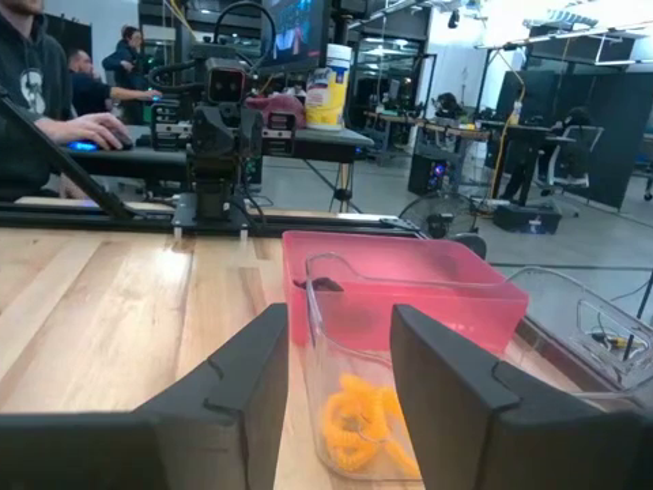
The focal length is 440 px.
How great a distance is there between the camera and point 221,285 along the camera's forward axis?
0.559 m

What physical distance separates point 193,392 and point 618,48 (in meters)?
6.117

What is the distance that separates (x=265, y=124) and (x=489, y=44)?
16.313 feet

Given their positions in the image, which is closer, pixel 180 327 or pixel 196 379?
pixel 196 379

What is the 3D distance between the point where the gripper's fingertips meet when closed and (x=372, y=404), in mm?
245

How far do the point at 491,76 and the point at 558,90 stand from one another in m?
0.731

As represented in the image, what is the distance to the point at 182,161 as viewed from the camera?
40.18 inches

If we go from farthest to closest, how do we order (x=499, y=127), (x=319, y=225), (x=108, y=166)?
(x=499, y=127) → (x=108, y=166) → (x=319, y=225)

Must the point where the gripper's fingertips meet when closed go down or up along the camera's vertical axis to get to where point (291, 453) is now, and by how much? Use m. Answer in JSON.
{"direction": "down", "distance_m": 0.132}

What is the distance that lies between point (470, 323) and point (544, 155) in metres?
4.747

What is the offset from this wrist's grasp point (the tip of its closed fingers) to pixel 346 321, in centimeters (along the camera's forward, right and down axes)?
(33.0, 1.4, 5.7)

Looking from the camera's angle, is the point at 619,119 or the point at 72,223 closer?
the point at 72,223

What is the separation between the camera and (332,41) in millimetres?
1143

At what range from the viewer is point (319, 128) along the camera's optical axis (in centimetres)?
114.7

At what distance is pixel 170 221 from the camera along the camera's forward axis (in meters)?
0.712

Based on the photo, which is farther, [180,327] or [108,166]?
[108,166]

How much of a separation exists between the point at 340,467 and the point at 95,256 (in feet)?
1.503

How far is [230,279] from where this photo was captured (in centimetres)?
57.5

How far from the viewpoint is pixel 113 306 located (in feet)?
1.556

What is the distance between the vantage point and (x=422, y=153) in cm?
491.3

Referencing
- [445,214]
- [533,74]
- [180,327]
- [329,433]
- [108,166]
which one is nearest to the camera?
[329,433]

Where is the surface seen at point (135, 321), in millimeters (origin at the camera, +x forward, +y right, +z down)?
(451, -201, 81)

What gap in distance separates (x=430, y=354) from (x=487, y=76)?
5.794m

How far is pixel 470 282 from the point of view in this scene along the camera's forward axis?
587 mm

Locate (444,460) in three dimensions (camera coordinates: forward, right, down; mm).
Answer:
(78, 21, 38)

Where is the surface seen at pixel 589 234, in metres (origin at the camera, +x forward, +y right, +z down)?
(4.368, 2.530, -0.097)

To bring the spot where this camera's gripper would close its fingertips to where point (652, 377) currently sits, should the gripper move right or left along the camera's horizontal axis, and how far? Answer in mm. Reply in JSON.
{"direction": "right", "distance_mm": 246}
